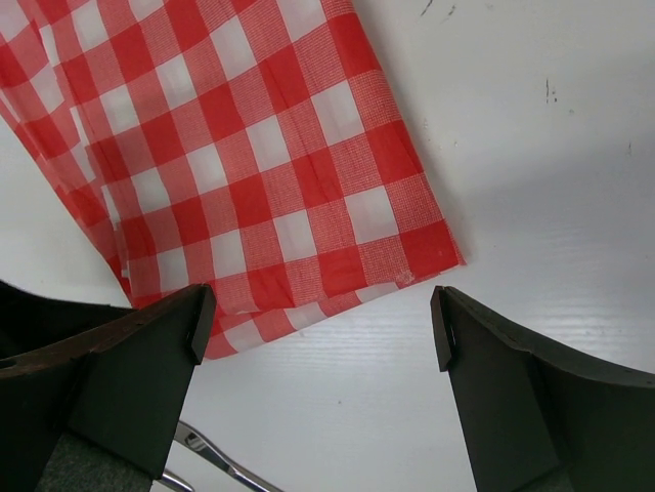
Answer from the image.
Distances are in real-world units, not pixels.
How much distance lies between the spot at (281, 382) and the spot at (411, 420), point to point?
4.2 inches
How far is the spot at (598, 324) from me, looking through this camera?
9.7 inches
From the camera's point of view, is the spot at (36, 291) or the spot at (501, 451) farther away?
the spot at (36, 291)
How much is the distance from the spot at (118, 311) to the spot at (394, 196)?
8.0 inches
